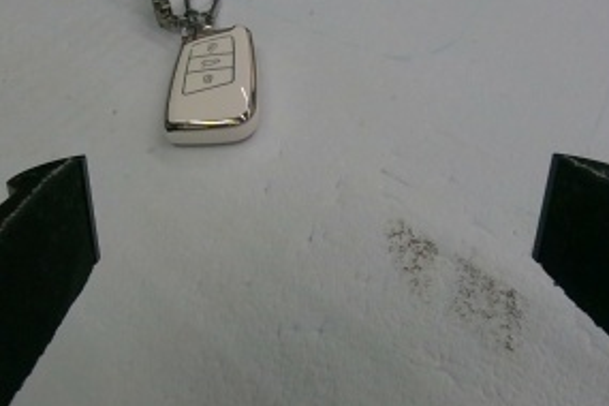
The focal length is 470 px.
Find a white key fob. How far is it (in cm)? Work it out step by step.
Position in the image: (212, 114)
Edges: (172, 87), (255, 84)
Span in pixels = √((255 − 172)² + (87 − 84)²) = 83 px
Physical span ≈ 3.6 cm
Depth = focal length × physical span / span in pixels = 470 × 3.6 / 83 = 20.4 cm
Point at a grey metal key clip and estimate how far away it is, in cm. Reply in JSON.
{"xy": [193, 22], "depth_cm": 24.5}
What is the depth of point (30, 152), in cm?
20.4
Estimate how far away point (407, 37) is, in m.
0.242
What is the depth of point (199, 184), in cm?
18.9
